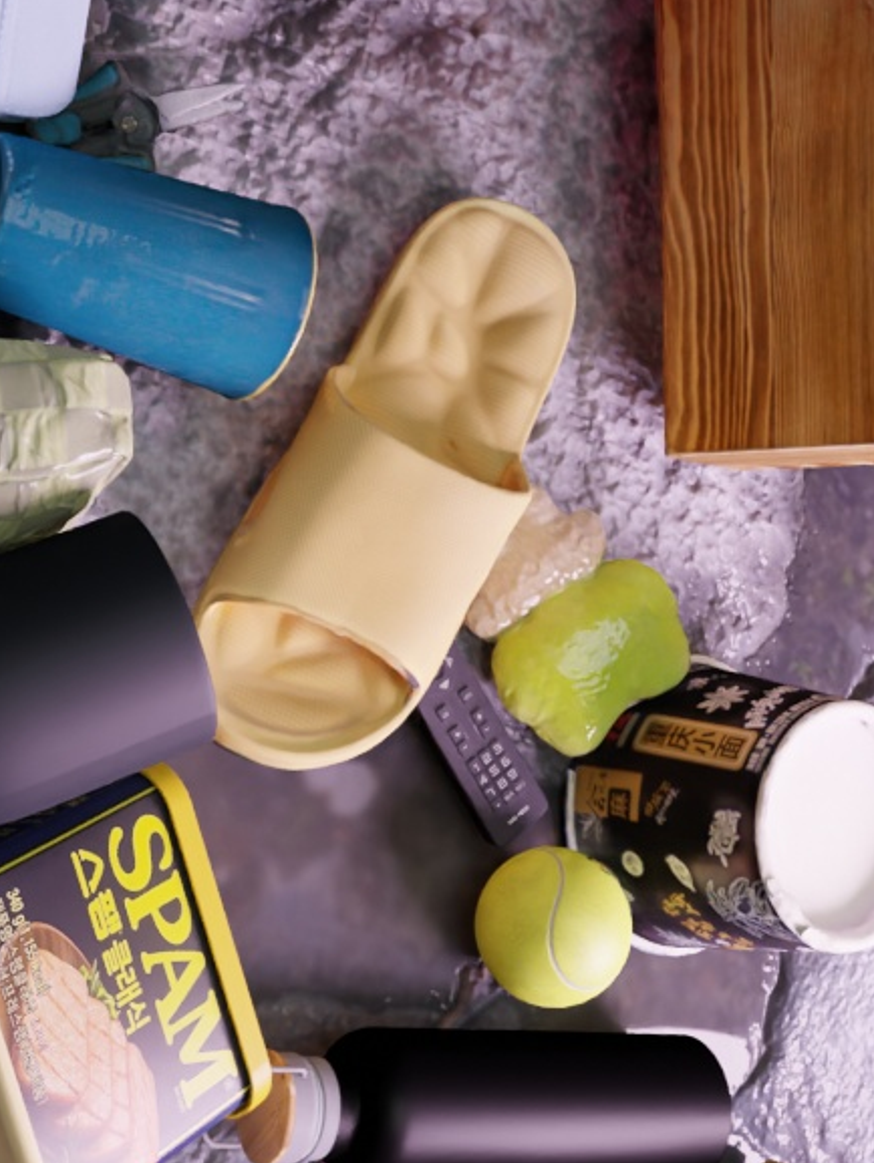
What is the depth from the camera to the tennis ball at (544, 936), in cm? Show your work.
Edges: (550, 845), (550, 1008)
True size across the view: about 6.8 cm
Size in the image = 1008 - 845 = 163 px
Focal length: about 1850 px
Depth = focal length * true size / size in the image = 1850 * 6.8 / 163 = 77.2 cm
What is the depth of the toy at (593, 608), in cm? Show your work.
Edges: (509, 537), (676, 685)
True size across the view: about 9.6 cm
Size in the image = sqrt((676 - 509)^2 + (685 - 537)^2) = 223 px
Depth = focal length * true size / size in the image = 1850 * 9.6 / 223 = 79.6 cm
